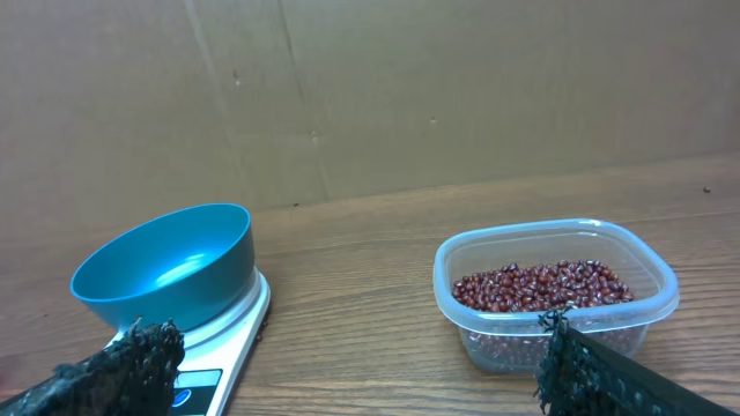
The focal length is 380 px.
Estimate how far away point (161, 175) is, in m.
0.670
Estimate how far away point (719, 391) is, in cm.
24.5
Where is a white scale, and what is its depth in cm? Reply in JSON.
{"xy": [220, 342], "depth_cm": 34.3}
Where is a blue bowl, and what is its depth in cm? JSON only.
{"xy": [132, 273], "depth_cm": 40.4}
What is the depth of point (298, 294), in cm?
42.7
